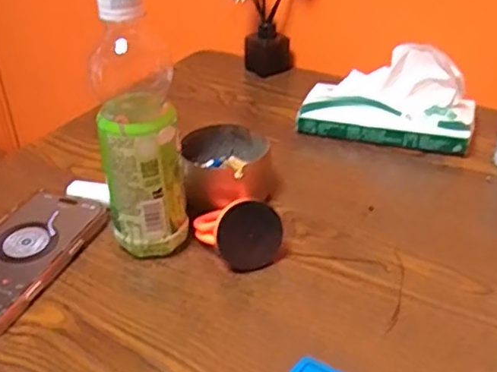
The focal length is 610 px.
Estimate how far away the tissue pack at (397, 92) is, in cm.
63.0
